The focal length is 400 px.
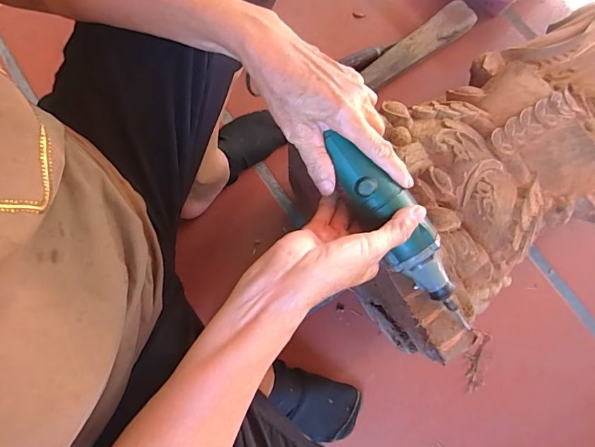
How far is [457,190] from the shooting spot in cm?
42.1

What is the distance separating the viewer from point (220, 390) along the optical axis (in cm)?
26.0

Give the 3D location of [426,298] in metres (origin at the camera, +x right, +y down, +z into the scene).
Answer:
(0.123, 0.071, 0.382)

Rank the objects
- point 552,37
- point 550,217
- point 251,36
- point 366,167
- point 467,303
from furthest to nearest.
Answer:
point 552,37
point 550,217
point 467,303
point 366,167
point 251,36

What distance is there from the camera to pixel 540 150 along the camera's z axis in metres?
0.449

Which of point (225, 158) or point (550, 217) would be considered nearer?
point (550, 217)

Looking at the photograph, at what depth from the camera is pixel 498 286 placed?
1.478 feet

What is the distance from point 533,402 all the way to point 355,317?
0.269m

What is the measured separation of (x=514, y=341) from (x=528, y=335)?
0.021 m

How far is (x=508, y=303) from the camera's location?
1.964ft

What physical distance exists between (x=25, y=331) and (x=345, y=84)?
0.860 ft

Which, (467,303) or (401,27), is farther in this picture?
(401,27)

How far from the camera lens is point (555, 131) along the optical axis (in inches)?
17.45

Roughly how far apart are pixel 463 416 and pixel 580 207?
0.320 m

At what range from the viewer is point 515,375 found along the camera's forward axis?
57.0cm

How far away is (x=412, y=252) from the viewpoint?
0.341 m

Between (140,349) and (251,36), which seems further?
(140,349)

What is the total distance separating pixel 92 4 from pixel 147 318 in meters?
0.259

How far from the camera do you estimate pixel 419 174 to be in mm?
429

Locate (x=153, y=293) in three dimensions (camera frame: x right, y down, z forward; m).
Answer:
(-0.129, 0.062, 0.359)

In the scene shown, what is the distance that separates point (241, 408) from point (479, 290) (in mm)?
306

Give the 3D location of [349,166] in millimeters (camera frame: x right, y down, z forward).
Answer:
(43, -47, 331)

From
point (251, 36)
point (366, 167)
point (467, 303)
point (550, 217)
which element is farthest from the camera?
point (550, 217)
